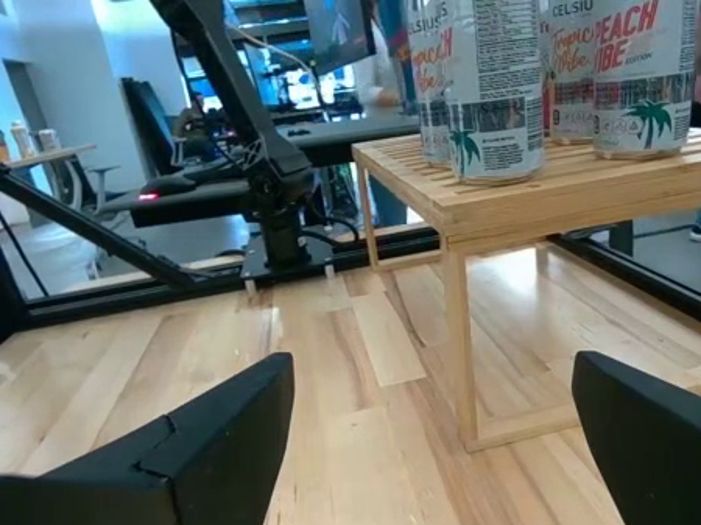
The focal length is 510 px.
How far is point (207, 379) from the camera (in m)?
0.473
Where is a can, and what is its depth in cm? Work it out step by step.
Pixel: (647, 28)
Opposite edges: (598, 77), (694, 80)
Size in the image = sqrt((694 - 598)^2 + (80 - 77)^2) = 96 px
True size ≈ 5.6 cm
Distance = focal length * true size / size in the image = 510 * 5.6 / 96 = 29.8 cm
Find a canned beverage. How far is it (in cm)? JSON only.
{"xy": [577, 61], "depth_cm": 37.4}
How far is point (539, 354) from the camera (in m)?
0.437
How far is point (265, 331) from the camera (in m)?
0.555
